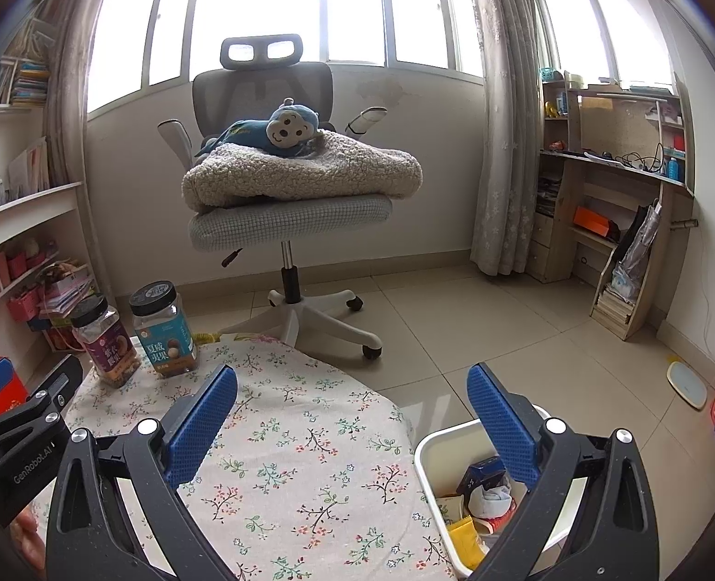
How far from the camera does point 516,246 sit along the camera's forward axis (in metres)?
1.306

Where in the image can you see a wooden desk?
[620,209]

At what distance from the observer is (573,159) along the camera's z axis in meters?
1.037

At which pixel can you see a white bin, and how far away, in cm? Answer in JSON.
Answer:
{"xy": [430, 453], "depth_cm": 33.8}

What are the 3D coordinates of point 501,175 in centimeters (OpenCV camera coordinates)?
(67.2, -53.4, 112.3)

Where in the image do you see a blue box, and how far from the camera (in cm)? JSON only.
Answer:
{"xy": [480, 476], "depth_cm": 37.6}

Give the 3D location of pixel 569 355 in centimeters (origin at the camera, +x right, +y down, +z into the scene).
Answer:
(78.4, 24.3, 81.6)

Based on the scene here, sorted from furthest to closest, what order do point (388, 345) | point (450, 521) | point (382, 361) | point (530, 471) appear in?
1. point (388, 345)
2. point (382, 361)
3. point (450, 521)
4. point (530, 471)

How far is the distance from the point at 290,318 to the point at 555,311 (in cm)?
115.6

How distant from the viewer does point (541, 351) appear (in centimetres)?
86.5

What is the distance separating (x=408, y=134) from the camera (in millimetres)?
1229

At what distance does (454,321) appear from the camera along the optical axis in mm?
1073

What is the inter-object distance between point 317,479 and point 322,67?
47.22 inches

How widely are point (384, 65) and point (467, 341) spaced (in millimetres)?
1306

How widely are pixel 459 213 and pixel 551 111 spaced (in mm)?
993

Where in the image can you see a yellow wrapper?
(462,538)

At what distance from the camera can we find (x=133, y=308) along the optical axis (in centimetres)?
37.1

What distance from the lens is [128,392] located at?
38.0cm

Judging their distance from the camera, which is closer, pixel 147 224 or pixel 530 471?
pixel 530 471

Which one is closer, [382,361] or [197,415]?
[197,415]

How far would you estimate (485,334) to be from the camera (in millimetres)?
984
